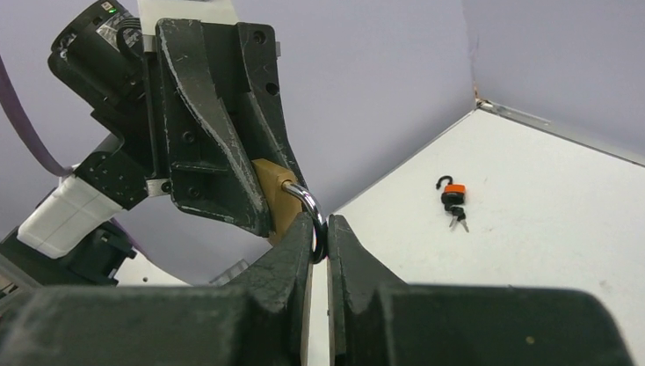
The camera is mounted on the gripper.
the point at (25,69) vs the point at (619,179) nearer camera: The point at (25,69).
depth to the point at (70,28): 0.249 meters.
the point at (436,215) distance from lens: 0.785 meters.
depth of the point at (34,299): 0.033 meters.
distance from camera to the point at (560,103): 0.812 meters.
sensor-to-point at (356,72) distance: 0.820 meters.
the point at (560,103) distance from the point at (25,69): 0.977 meters.
